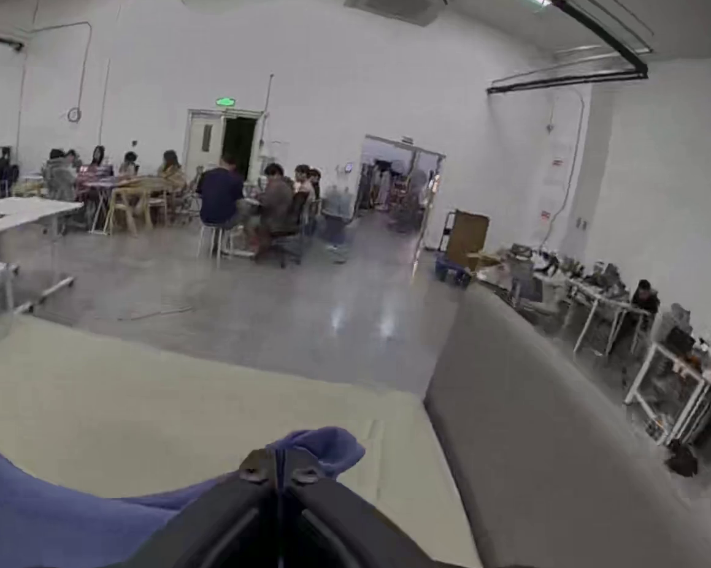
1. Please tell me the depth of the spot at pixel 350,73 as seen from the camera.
5.99 m
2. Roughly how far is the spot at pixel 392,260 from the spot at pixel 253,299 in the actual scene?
3.37 m
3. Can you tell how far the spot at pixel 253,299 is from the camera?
3.19 m
